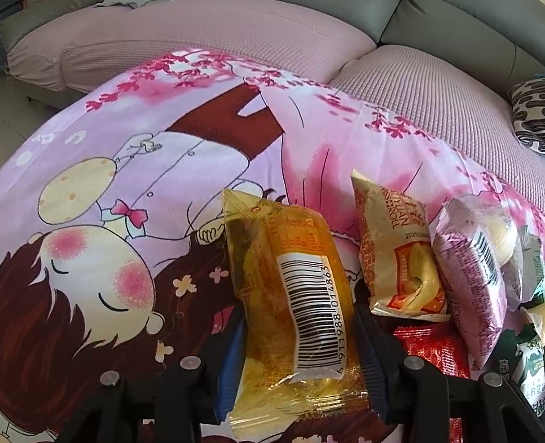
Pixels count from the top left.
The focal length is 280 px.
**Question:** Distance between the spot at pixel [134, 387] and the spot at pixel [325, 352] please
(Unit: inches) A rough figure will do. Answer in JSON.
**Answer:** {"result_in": 3}

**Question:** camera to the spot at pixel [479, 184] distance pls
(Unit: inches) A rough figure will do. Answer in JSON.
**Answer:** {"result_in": 10}

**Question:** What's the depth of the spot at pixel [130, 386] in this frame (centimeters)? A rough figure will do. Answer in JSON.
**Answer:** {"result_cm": 7}

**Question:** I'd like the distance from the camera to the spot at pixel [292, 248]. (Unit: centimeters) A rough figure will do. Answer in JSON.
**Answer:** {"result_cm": 11}

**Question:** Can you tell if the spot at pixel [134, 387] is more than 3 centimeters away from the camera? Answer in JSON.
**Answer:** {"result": true}

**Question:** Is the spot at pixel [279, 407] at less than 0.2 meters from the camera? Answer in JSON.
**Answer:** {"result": true}

